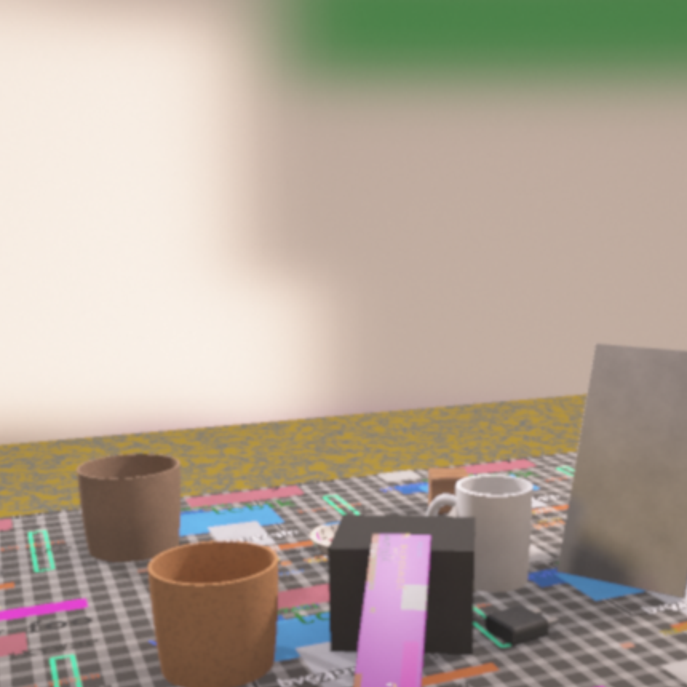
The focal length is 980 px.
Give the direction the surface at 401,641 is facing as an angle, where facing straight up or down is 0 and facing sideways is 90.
26 deg
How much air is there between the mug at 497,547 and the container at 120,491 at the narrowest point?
268 millimetres
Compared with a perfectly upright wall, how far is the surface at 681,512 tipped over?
19 deg
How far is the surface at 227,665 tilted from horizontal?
84 deg
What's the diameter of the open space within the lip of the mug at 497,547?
66 millimetres
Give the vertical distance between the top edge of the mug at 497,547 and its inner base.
92 millimetres
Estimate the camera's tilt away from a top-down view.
82 deg
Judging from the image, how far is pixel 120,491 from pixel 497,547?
379 millimetres
